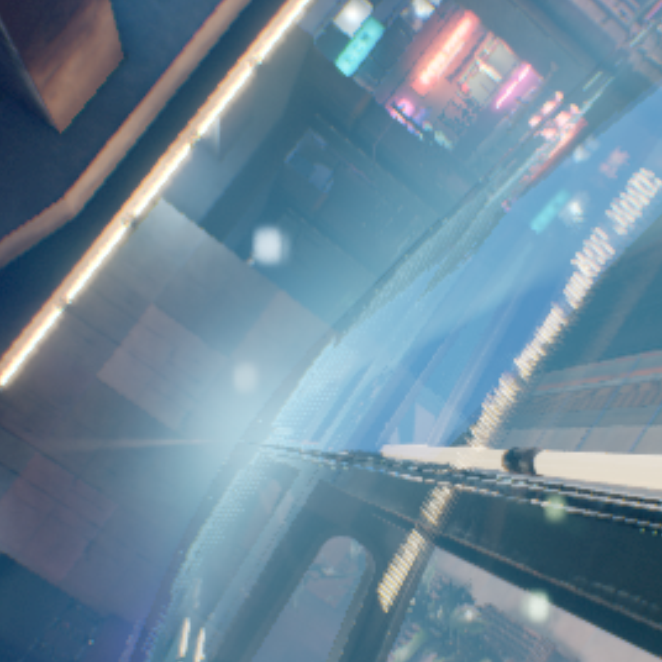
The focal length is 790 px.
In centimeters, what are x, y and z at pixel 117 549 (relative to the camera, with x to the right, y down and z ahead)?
(-693, 736, 2626)

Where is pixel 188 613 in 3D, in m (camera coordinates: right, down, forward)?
(-2.01, 4.12, 11.21)

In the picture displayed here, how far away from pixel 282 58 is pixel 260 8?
1341 centimetres

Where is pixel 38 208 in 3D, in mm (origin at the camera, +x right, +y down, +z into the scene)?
(-5747, -2272, 17307)

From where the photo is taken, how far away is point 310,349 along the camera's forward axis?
91.9 ft

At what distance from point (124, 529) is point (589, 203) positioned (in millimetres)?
24027

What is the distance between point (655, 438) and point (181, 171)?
21332 millimetres

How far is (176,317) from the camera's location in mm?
27571

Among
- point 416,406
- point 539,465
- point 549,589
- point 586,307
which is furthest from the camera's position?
point 586,307

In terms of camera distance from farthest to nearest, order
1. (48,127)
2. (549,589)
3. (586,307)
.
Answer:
(586,307) → (48,127) → (549,589)

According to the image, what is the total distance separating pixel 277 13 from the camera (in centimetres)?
2010

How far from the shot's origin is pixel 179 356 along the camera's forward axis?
27402 millimetres

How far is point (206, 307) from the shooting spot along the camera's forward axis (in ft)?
91.0

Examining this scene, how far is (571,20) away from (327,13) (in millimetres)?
35808

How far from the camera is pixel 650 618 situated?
112 cm

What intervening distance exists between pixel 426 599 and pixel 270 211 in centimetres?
3457

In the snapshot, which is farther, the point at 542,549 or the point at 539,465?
the point at 539,465

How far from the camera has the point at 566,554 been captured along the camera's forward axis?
1.50m

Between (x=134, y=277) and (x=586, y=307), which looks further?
(x=586, y=307)

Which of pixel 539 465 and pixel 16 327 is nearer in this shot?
pixel 539 465

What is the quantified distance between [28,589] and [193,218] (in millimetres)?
25302

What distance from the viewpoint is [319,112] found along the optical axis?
34555 mm

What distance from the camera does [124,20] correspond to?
18066mm
